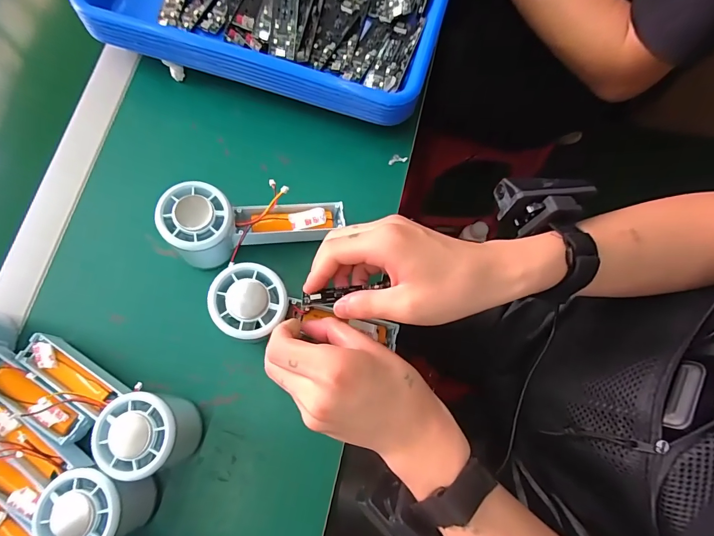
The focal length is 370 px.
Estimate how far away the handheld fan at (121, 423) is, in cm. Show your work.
Endpoints: (19, 357), (199, 444)
Real span: about 15.3 cm
Apparent span = sqrt((199 - 19)^2 + (444 - 357)^2) = 200 px
Distance = focal length * real span / apparent span = 370 * 15.3 / 200 = 28.3 cm
